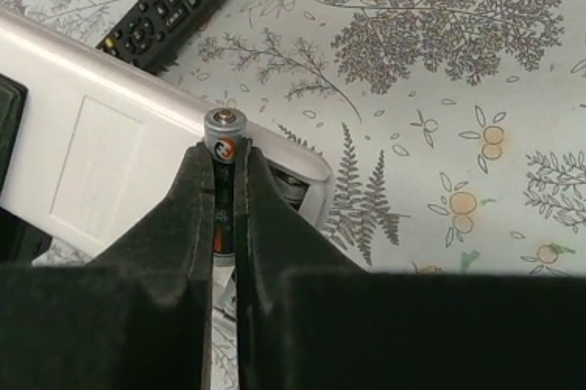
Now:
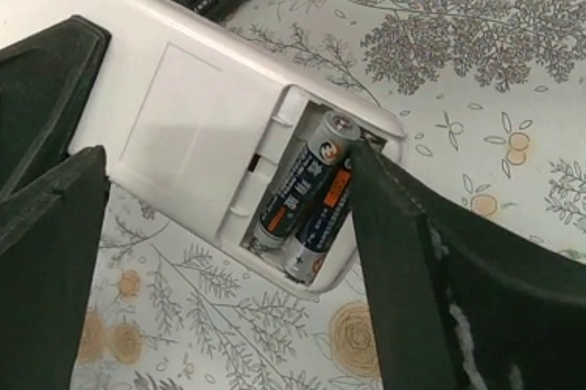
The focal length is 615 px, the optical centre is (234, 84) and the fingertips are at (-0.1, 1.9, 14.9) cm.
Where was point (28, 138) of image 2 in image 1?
out of view
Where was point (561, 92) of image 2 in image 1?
[533, 81]
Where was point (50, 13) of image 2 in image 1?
out of view
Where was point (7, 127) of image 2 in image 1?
out of view
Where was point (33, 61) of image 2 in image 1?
out of view
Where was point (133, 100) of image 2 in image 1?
[56, 154]
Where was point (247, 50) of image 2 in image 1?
[166, 99]
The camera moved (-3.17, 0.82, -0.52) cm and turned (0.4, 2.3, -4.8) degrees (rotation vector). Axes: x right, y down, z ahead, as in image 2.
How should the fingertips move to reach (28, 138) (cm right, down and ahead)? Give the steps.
Same point in image 1: out of view, so can't triangulate
Estimated depth: about 17.4 cm
Right of the camera = (x - centre x) * depth / focal length = (28 - 234) * 17.4 / 615 = -5.8 cm
Down from the camera = (y - centre y) * depth / focal length = (138 - 84) * 17.4 / 615 = 1.5 cm
From the fingertips = (right, down, depth) - fingertips = (-5.8, 1.5, 17.4) - (-0.1, 1.9, 14.9) = (-5.7, -0.4, 2.5) cm
Between the fingers? no
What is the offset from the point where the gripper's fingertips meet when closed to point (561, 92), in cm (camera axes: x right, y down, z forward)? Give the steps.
Same point in image 1: (533, 81)
Lens distortion: small
Without the rotation = (533, 81) rotated by (-0.4, -2.3, 4.8) degrees = (502, 109)
Shift in x = 502 - 561 = -59 px
Pixels from centre = 502 - 234 = 268 px
Depth = (focal length * move right - pixels from centre * move ahead) / shift = (615 * (-3.17) - 268 * (-0.52)) / (-59) = (-1949.55 - (-139.36)) / (-59) = -1810.19 / (-59) = 30.7 cm
Right of the camera: about 16.5 cm
Down from the camera: about 0.4 cm
From the fingertips = (right, down, depth) - fingertips = (16.5, 0.4, 30.7) - (-0.1, 1.9, 14.9) = (16.6, -1.5, 15.8) cm
Between the fingers? no
